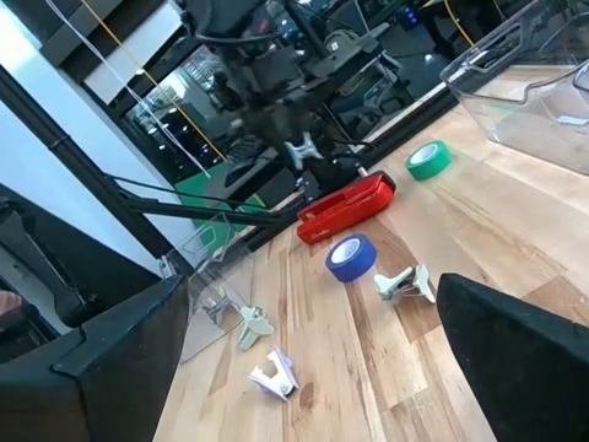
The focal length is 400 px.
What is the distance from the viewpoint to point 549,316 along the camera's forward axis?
82 millimetres

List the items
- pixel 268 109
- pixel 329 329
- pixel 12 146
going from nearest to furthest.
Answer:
1. pixel 329 329
2. pixel 268 109
3. pixel 12 146

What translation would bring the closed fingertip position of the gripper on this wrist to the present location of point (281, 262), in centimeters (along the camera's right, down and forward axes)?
(-3.0, 5.1, 56.7)

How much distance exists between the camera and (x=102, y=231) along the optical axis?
3.282m

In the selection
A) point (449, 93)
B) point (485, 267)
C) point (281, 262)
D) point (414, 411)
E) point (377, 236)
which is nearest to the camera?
point (414, 411)

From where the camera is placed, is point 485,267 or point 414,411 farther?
point 485,267

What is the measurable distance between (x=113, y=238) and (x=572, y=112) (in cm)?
347.2

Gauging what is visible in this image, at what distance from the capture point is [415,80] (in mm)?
3623

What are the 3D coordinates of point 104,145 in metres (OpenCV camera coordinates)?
(-1.646, -0.655, 3.410)

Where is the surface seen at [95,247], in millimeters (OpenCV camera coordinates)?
(-1585, 209, 3121)

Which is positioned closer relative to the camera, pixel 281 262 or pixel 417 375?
pixel 417 375

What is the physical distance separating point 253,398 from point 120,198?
484 millimetres

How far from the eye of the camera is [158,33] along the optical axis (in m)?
3.364

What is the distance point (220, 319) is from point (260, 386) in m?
0.233

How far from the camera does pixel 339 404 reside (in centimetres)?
34.4

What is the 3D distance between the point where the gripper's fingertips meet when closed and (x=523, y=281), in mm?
274

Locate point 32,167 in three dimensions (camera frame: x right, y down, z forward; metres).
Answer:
(-2.049, -0.417, 3.045)

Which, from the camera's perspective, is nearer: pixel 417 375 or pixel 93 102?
pixel 417 375

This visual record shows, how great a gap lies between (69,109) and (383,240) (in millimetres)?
3575

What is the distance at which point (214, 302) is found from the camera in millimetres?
657

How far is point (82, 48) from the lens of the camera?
333.0 centimetres

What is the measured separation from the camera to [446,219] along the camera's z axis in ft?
1.504

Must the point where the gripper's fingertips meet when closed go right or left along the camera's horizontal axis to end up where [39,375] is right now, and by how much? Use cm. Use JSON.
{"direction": "left", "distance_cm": 4.5}

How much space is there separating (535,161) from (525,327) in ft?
1.397

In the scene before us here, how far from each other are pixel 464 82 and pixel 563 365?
0.567 metres

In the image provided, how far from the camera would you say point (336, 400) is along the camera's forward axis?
1.147ft

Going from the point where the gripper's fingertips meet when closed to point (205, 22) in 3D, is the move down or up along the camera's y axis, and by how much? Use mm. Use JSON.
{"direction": "up", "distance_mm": 228}
